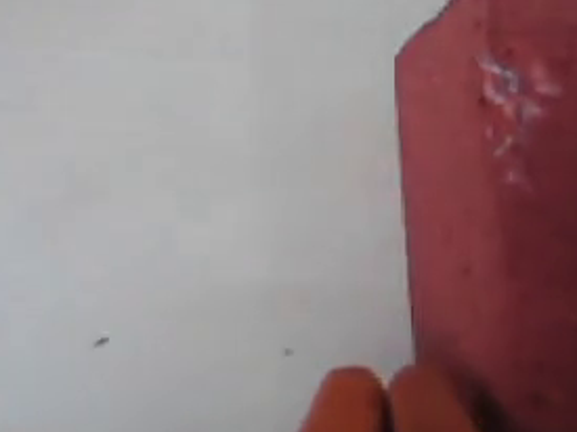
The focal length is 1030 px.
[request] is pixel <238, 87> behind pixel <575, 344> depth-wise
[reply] yes
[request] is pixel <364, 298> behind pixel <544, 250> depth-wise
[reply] yes
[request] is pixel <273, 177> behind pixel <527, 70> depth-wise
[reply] yes
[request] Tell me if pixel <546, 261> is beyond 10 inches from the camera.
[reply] no
